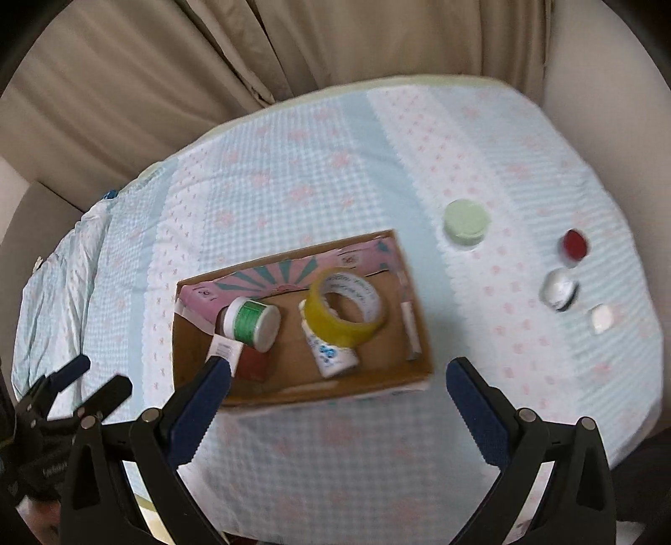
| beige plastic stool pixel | not in this picture |
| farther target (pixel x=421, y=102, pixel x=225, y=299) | pixel x=421, y=102 |
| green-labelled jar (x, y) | x=251, y=320 |
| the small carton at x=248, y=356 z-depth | 11.3 in |
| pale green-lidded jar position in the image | x=466, y=221 |
